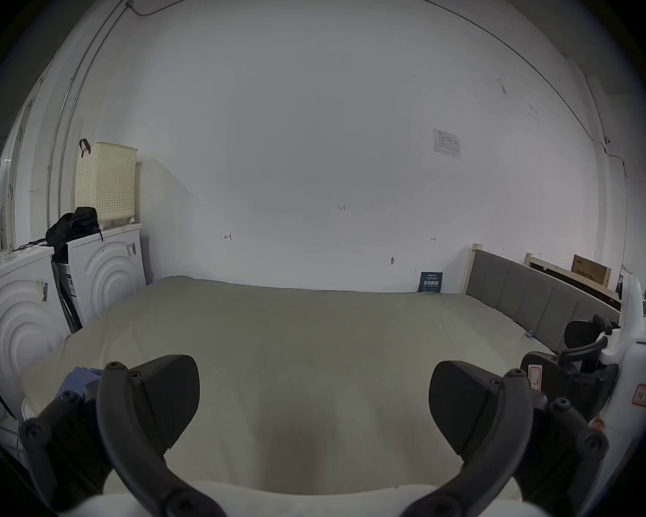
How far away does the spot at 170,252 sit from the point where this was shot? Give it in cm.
109.0 centimetres

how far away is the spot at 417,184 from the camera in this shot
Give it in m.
1.098 metres

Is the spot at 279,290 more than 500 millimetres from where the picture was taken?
yes

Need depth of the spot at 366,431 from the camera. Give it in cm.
33.9 centimetres

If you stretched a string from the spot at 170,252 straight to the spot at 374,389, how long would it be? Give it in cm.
132.5 centimetres

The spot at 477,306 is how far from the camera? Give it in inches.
37.2 inches

